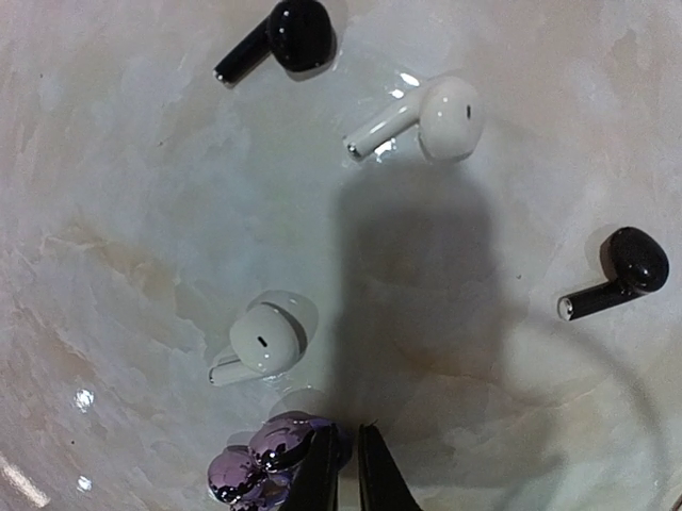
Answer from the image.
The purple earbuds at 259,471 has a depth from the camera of 9 cm.
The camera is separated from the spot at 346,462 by 10 cm.
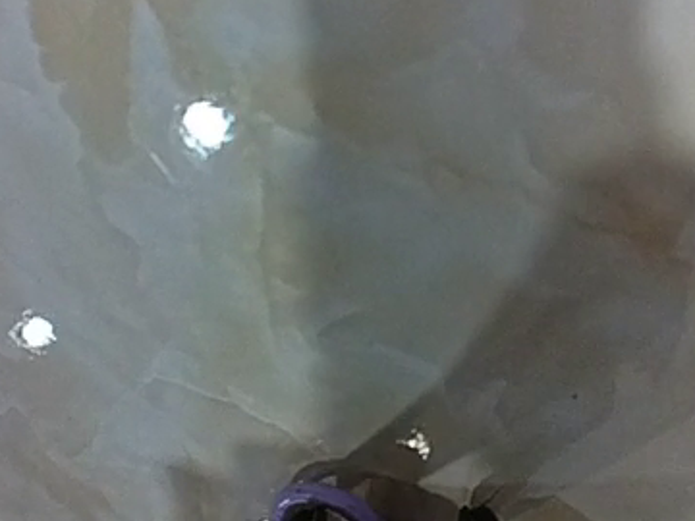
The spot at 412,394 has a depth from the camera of 9 cm.
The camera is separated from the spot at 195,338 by 9 cm.
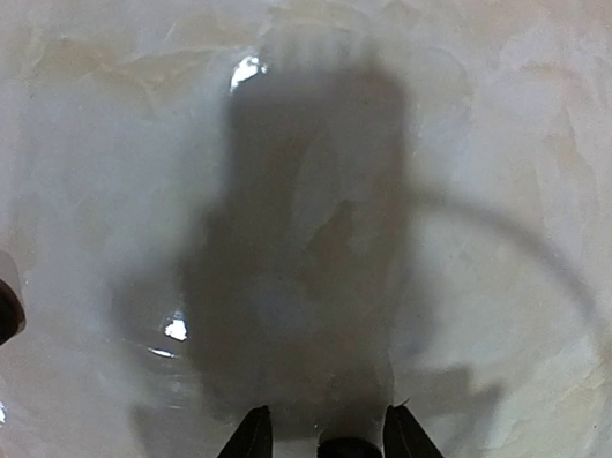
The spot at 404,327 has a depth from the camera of 9 cm.
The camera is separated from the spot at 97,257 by 8 cm.
